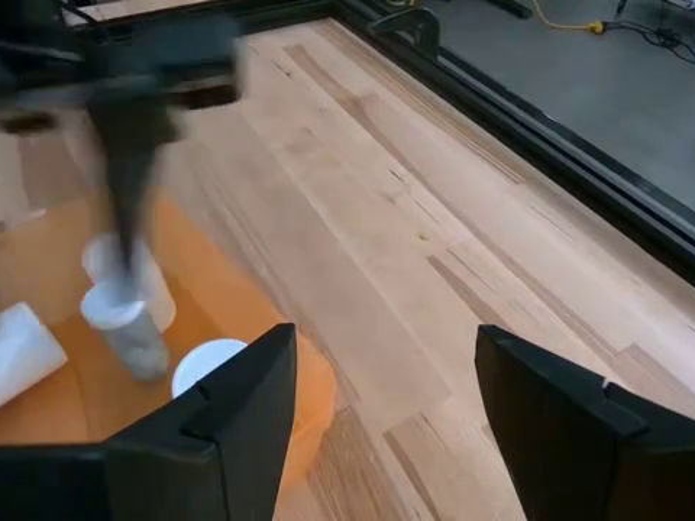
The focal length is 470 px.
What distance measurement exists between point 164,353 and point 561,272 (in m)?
0.25

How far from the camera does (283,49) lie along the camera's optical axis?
0.54 metres

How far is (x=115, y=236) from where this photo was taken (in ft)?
0.59

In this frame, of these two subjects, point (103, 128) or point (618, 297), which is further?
point (618, 297)

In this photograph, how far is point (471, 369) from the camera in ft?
0.86

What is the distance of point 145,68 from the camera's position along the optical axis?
162mm

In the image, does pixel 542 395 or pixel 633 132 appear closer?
pixel 542 395

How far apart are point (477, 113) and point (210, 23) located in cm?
32.6

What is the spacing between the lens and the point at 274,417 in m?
0.09

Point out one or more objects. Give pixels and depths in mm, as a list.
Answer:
- table (385,333): 278 mm

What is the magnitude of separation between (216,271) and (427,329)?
0.13 metres

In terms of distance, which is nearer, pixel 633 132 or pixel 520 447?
pixel 520 447

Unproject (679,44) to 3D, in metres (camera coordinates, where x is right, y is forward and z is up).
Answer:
(1.945, 2.737, 1.268)

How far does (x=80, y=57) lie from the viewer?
174 mm

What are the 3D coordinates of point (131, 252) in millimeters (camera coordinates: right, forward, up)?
(-84, 184, 3)

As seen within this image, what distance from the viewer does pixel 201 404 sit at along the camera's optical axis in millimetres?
69

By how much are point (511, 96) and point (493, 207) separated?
2244 mm

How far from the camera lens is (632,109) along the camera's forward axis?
7.434 ft
